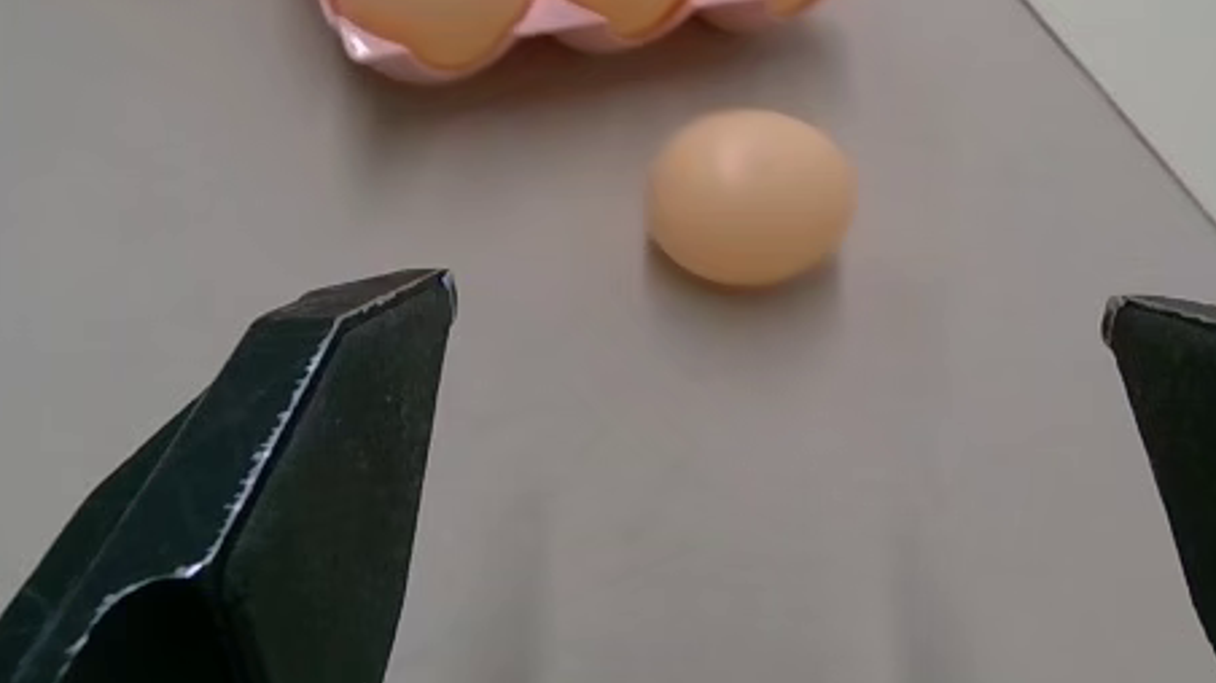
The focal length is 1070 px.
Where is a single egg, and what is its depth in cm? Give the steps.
Position in the image: (751, 197)
Edge pixels: (647, 198), (856, 198)
Span in pixels = 856 - 647 = 209 px
Real span ≈ 4.6 cm
Distance from the camera = focal length × real span / span in pixels = 1070 × 4.6 / 209 = 23.6 cm
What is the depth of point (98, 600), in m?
0.06
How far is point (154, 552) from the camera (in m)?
0.06
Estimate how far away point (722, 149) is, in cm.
22.6
